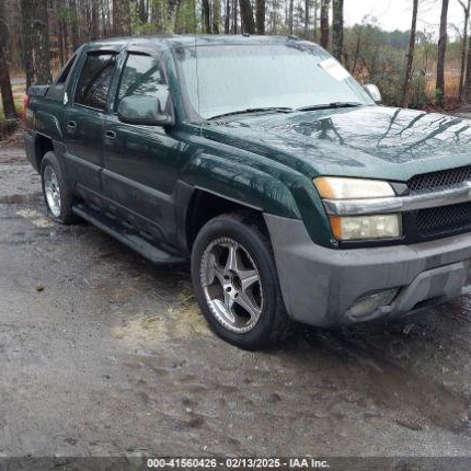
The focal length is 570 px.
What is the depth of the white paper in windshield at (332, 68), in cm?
474.6
